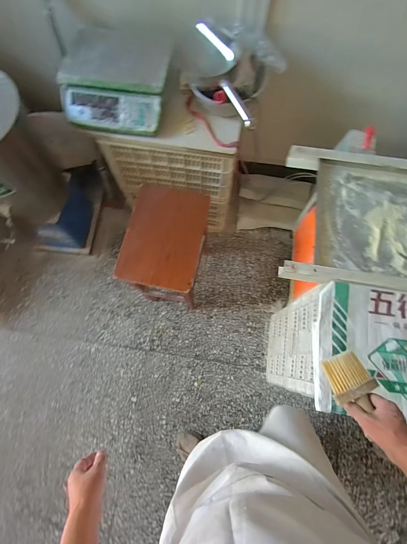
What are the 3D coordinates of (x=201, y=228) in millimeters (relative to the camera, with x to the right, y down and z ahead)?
(-7, -148, 925)

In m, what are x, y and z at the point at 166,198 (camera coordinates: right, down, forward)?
(-0.127, -0.245, 0.912)

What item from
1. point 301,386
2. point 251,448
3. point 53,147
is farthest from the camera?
point 53,147

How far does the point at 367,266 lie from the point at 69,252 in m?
1.319

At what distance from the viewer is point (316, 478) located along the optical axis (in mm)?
525

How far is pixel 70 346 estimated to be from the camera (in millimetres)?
1283

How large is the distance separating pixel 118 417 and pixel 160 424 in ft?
0.640

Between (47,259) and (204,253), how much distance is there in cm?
82.7

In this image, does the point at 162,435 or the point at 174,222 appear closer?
the point at 174,222

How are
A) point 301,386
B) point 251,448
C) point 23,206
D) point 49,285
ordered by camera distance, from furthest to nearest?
point 49,285 → point 23,206 → point 301,386 → point 251,448

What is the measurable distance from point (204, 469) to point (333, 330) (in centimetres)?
48.5

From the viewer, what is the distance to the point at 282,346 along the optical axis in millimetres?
1083

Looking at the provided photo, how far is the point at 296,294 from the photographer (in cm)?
121.1

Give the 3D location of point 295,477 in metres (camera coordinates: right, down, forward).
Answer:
(0.194, 0.434, 0.552)

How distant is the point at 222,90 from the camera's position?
32.08 inches

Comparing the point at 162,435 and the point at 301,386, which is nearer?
the point at 301,386

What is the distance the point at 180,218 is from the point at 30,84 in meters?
1.247

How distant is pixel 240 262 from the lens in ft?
4.655

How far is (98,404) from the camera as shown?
1196 millimetres

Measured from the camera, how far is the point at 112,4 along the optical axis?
874 millimetres

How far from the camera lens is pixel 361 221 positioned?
881 mm

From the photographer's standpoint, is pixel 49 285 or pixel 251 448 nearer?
pixel 251 448

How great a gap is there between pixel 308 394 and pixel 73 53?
1327mm
